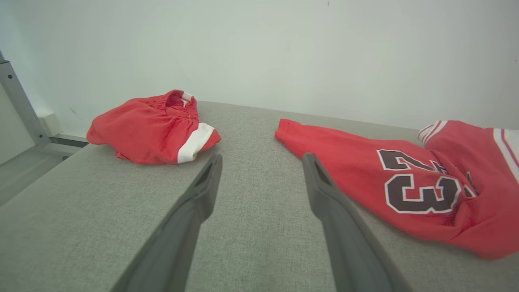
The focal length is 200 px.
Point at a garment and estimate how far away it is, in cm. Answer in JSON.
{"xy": [155, 133], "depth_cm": 24.6}
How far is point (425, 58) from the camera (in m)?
0.532
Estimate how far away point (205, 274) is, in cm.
16.5
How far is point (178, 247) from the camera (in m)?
0.061
